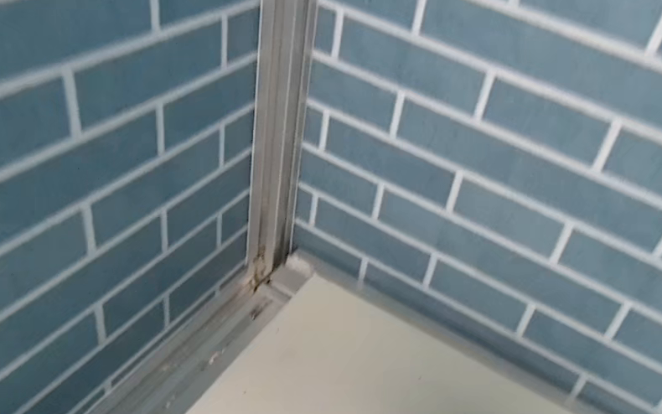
- real distance the spot at column 362, row 20 to the spot at column 598, row 128: 19cm
- deeper of the spot at column 362, row 20 and the spot at column 598, row 128: the spot at column 362, row 20
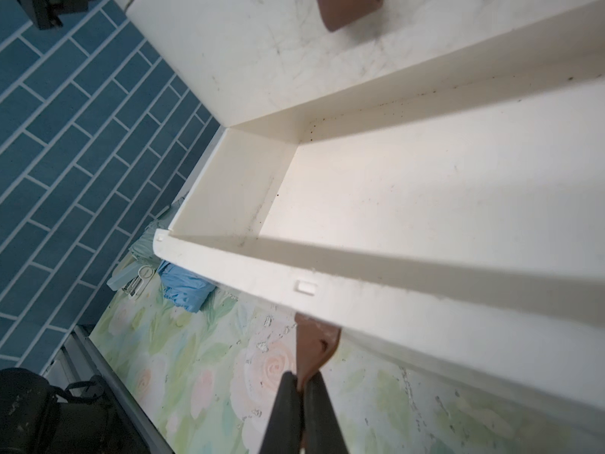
- real distance the spot at column 526, row 158 to the spot at column 22, row 33: 73cm
- deeper of the spot at column 232, row 146 and the spot at column 117, row 87: the spot at column 117, row 87
